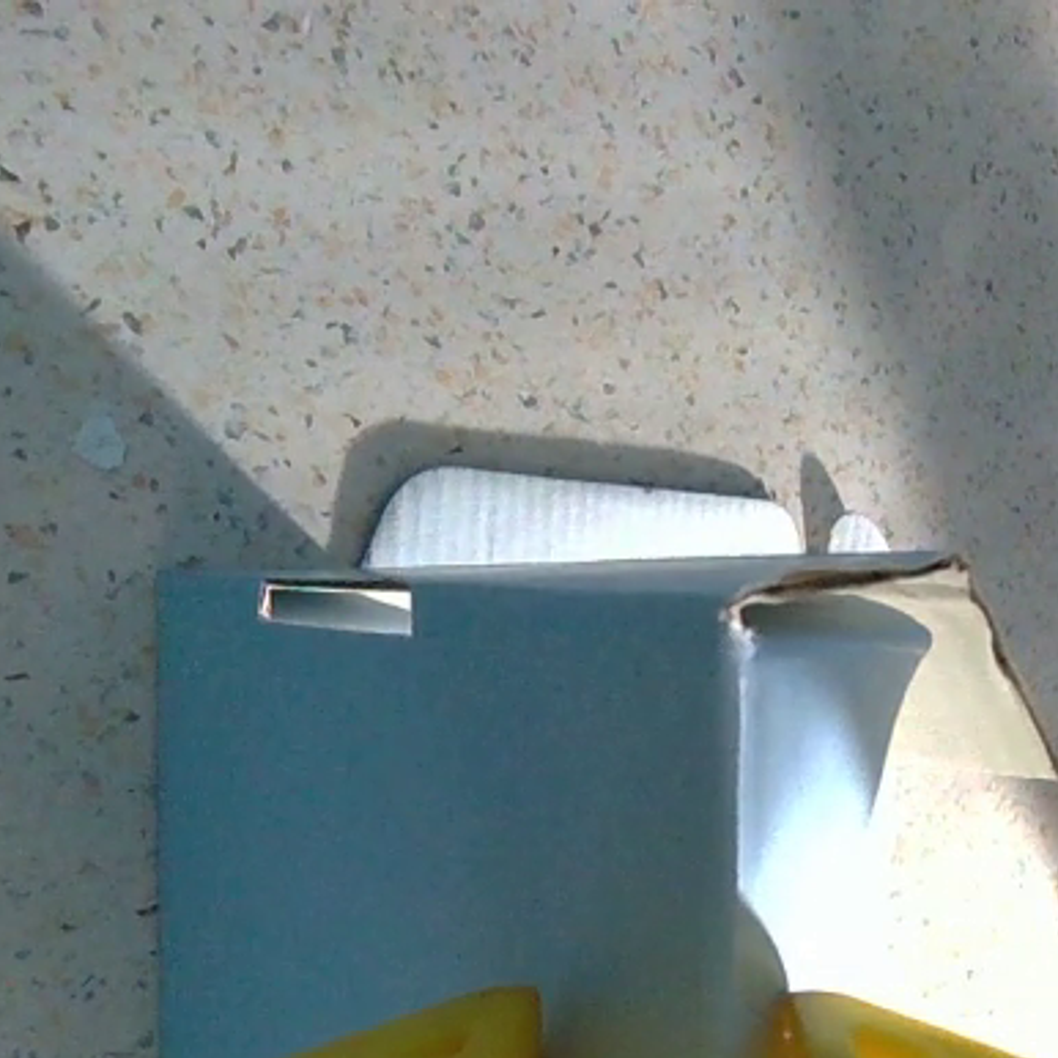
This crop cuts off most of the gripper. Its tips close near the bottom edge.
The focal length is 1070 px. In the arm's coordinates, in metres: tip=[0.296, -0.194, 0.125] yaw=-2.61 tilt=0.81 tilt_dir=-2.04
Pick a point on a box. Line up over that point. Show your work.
Box: at (442, 782)
Going straight down, the gripper lands at: (655, 1048)
Error right in the image: about -0.009 m
Error up in the image: about 0.022 m
Image right, in the arm's axes = (cos(yaw), sin(yaw)) = (cos(-2.61), sin(-2.61)) = (-0.862, -0.507)
Image up, in the arm's axes = (-sin(yaw), cos(yaw)) = (0.507, -0.862)
Move = error right * image right + error up * image up = -0.009 * (-0.862, -0.507) + 0.022 * (0.507, -0.862) = (0.019, -0.014) m
New position = tip + move = (0.296, -0.194) + (0.019, -0.014) = (0.315, -0.208) m
Length of the move = sqrt(0.019^2 + (-0.014)^2) = 0.024 m
Lined up to begin with (within 0.02 m)? 0.024 >= 0.02, so no
